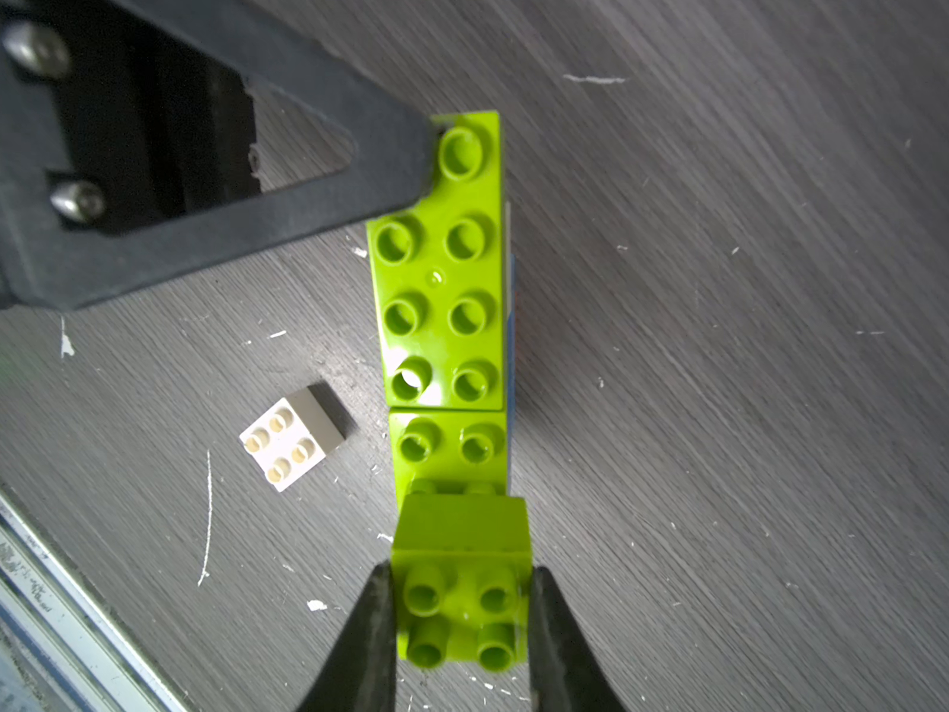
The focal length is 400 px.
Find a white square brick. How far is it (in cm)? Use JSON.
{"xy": [288, 441], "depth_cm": 18.0}
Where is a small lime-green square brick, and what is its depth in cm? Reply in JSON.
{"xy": [462, 542], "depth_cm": 8.7}
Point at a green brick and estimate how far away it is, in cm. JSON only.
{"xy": [438, 248], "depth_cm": 8.6}
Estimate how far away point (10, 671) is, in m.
0.264
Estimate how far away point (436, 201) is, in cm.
8.3
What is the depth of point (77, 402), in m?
0.221
